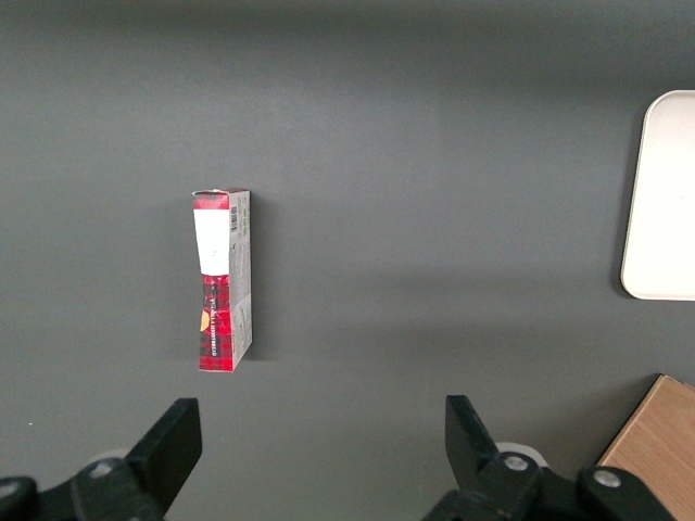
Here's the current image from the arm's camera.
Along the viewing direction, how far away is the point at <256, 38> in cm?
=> 48.9cm
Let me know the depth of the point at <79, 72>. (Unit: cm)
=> 49.1cm
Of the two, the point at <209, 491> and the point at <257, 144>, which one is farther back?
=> the point at <209, 491>
